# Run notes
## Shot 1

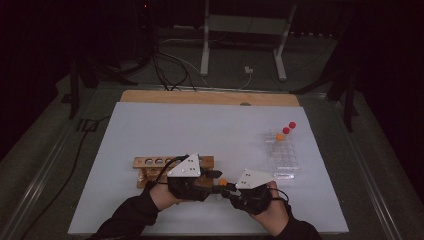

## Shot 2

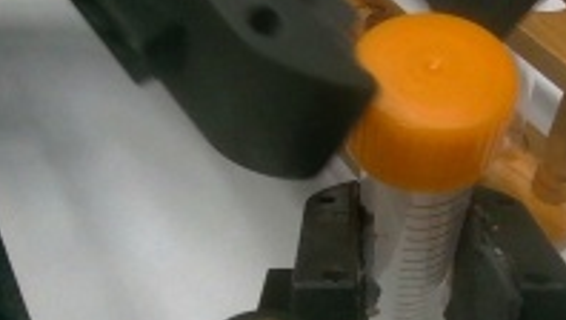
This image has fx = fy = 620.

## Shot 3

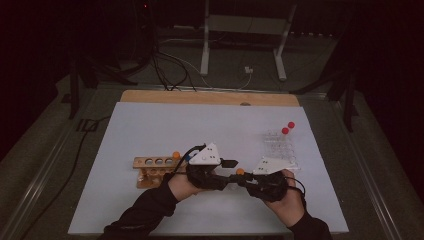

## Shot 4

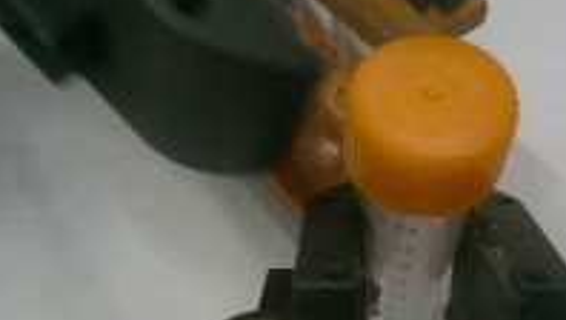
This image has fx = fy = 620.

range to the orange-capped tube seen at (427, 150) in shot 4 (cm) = 5.6
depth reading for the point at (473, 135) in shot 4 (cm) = 5.7
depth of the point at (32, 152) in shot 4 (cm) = 28.3
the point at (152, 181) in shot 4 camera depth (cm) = 26.6
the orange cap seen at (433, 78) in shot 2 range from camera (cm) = 6.1
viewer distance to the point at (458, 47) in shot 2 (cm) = 6.3
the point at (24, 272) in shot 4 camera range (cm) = 24.6
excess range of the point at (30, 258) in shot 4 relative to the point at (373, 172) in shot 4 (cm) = 18.9
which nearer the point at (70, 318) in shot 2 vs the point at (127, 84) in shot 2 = point at (70, 318) in shot 2
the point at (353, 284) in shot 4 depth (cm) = 7.3
